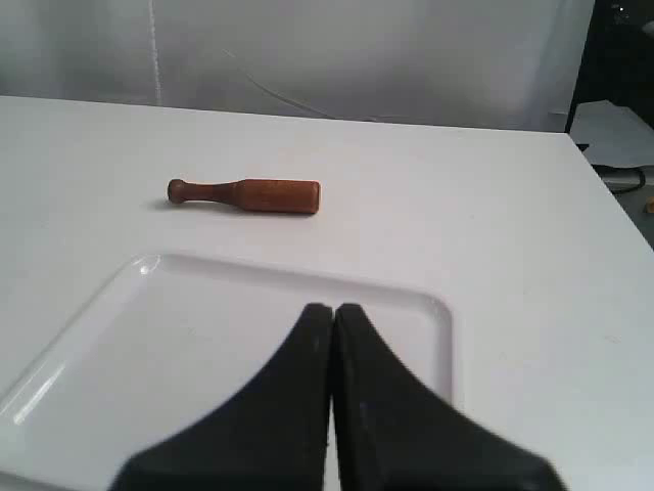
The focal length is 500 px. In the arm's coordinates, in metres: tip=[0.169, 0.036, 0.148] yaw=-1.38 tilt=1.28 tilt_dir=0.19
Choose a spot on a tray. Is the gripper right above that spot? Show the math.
Tray: pixel (154, 339)
Where the gripper would land: below the picture
Error right in the picture ≈ -0.115 m
Error up in the picture ≈ 0.159 m
Picture right, in the arm's axes = (cos(yaw), sin(yaw)) = (cos(-1.38), sin(-1.38)) = (0.190, -0.982)
Picture up, in the arm's axes = (-sin(yaw), cos(yaw)) = (0.982, 0.190)
Move = error right × picture right + error up × picture up = -0.115 × (0.190, -0.982) + 0.159 × (0.982, 0.190) = (0.134, 0.143) m
Target = tip + move = (0.169, 0.036) + (0.134, 0.143) = (0.303, 0.179) m
Distance to move = √(0.134² + 0.143²) = 0.196 m
Lined up (within 0.02 m)? 0.196 ≥ 0.02, so no
